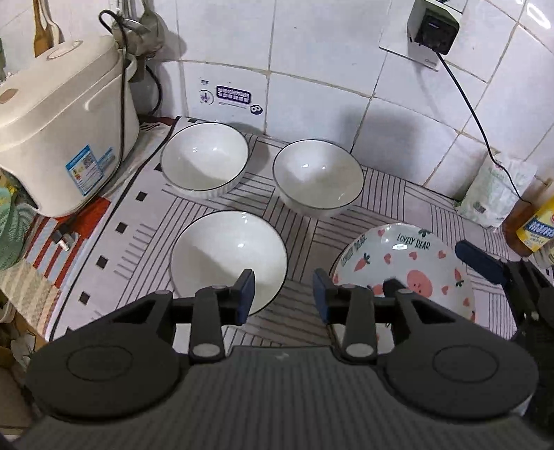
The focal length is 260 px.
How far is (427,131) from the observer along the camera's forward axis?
320 millimetres

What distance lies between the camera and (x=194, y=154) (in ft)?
1.145

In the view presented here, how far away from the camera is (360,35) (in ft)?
0.797

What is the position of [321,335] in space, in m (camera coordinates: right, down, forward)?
(0.048, 0.122, 0.269)

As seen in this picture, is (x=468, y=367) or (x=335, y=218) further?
(x=335, y=218)

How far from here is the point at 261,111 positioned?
386 mm

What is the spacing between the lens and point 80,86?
0.694 ft

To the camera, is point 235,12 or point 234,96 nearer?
point 235,12

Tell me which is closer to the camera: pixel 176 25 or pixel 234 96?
pixel 176 25

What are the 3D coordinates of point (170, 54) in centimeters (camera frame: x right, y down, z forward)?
(-17.0, -26.8, 32.5)

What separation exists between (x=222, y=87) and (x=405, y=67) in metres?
0.270

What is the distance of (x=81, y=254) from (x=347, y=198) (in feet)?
1.221

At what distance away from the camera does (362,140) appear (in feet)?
1.236

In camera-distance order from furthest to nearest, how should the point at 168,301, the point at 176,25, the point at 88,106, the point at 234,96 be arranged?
the point at 234,96 → the point at 176,25 → the point at 88,106 → the point at 168,301

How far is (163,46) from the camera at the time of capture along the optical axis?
315mm

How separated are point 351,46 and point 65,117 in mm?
355

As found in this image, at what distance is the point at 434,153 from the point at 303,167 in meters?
0.212

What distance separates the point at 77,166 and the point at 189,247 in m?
0.194

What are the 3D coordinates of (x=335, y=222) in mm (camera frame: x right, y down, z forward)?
(78, -4, 346)

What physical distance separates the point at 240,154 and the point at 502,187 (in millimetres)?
402

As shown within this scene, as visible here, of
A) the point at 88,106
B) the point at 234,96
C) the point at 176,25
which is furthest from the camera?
the point at 234,96

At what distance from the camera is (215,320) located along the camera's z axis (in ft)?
0.255

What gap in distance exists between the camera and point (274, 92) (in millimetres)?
352
